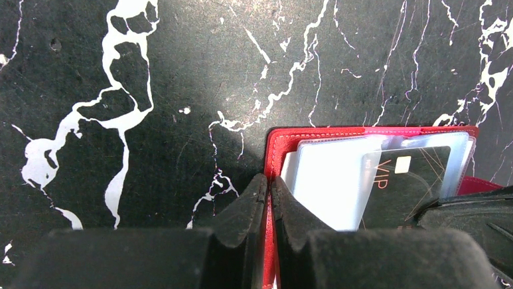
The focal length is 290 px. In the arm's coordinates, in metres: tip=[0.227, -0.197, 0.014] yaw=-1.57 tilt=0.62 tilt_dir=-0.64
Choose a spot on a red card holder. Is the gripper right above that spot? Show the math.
Red card holder: at (284, 137)
Going straight down, the gripper lands at: (266, 179)
Error right in the picture ≈ 0.008 m
Error up in the picture ≈ 0.023 m
Picture right, in the arm's axes = (cos(yaw), sin(yaw)) = (cos(-1.57), sin(-1.57)) = (0.001, -1.000)
Picture up, in the arm's axes = (-sin(yaw), cos(yaw)) = (1.000, 0.001)
Move = error right · picture right + error up · picture up = 0.008 · (0.001, -1.000) + 0.023 · (1.000, 0.001) = (0.023, -0.008) m
Target = tip + move = (0.227, -0.197) + (0.023, -0.008) = (0.250, -0.205) m
Length of the move = √(0.023² + (-0.008)²) = 0.024 m
Lined up (within 0.02 m)? 0.024 ≥ 0.02, so no
